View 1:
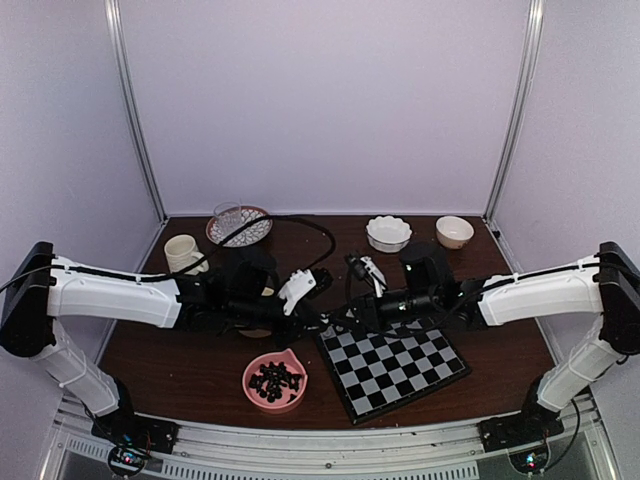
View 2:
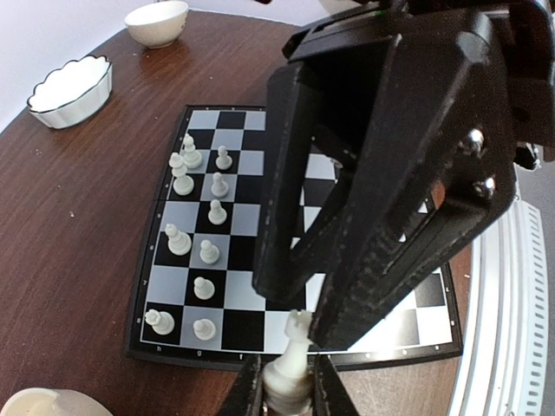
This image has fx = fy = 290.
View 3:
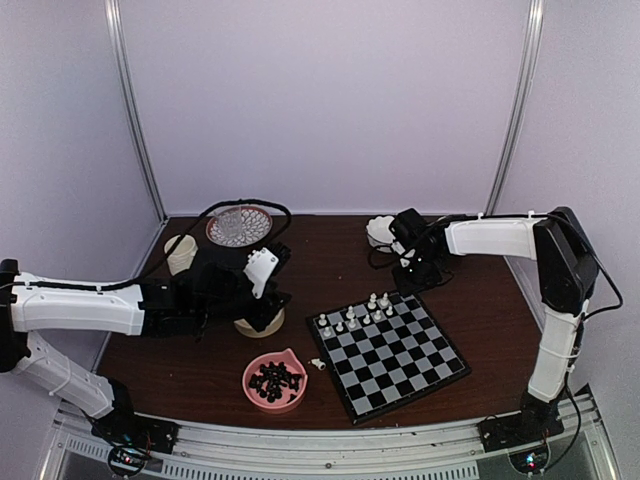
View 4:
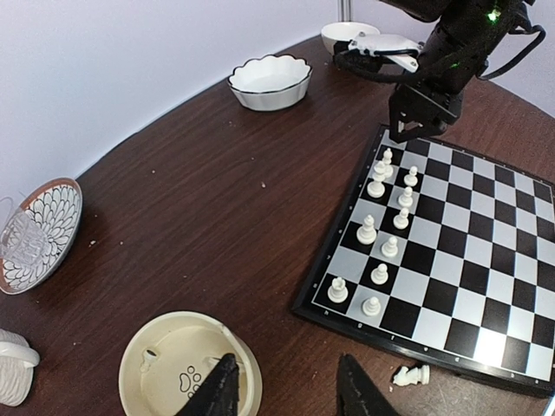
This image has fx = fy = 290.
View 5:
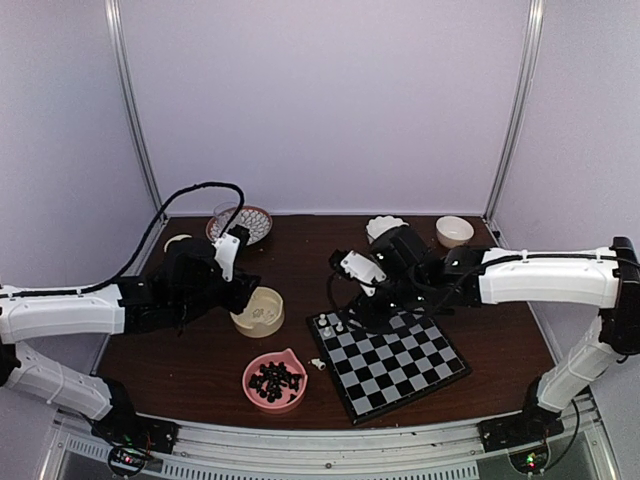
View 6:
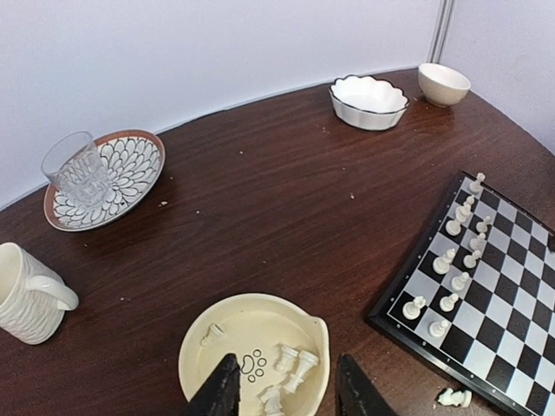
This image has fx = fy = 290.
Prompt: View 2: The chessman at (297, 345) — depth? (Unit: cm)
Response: 8 centimeters

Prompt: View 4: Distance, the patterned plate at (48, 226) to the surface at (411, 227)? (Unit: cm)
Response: 52 centimeters

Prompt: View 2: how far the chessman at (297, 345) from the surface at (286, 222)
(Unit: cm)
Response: 4 centimeters

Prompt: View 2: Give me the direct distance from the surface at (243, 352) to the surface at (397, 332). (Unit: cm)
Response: 12 centimeters

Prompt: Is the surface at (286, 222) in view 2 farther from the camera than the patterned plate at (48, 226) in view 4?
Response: No

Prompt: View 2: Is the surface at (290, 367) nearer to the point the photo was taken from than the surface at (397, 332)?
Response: Yes

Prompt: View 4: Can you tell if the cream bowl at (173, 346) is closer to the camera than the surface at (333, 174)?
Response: Yes

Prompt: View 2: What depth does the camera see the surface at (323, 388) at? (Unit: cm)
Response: 7 centimeters

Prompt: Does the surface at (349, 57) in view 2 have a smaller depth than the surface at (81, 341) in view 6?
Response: Yes

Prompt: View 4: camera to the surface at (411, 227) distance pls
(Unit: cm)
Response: 28 centimeters

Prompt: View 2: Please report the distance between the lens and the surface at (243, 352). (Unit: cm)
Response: 20 centimeters

